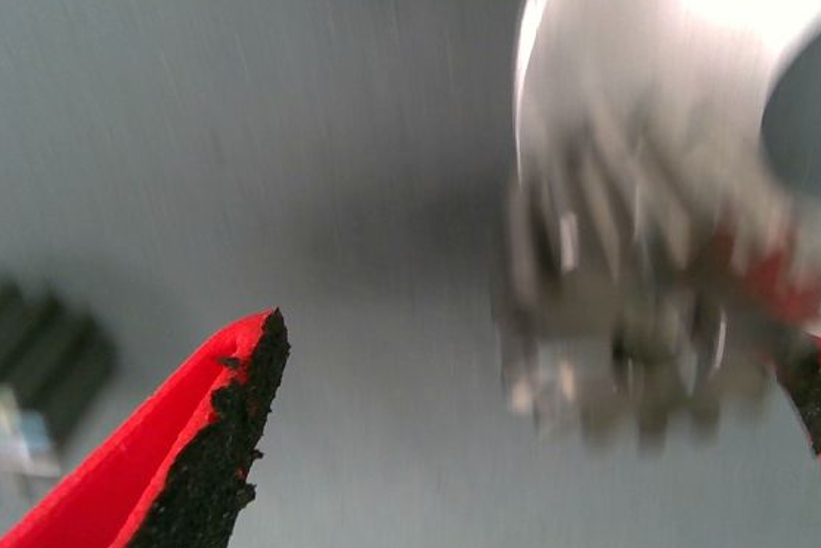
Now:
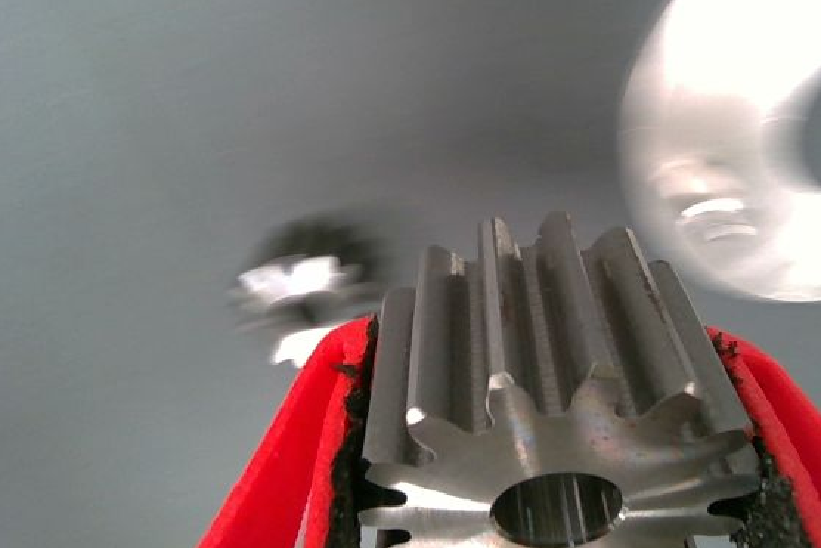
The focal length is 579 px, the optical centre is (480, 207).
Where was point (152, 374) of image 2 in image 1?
out of view
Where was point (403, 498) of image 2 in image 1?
moved
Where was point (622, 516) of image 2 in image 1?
moved
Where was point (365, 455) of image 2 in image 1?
on the gripper
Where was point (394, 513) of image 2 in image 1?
moved
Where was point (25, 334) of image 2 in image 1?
out of view
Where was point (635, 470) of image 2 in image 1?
moved
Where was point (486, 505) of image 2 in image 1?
moved
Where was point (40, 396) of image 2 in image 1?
out of view
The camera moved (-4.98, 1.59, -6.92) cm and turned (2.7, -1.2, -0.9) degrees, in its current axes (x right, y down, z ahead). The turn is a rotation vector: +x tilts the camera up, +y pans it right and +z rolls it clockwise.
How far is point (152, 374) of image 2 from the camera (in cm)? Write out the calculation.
Match in image 1: out of view, so can't triangulate
Depth by eye ≈ 22.3 cm
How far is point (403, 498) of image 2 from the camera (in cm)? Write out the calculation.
Match in image 1: it moved, so can't triangulate
Depth by eye ≈ 7.2 cm
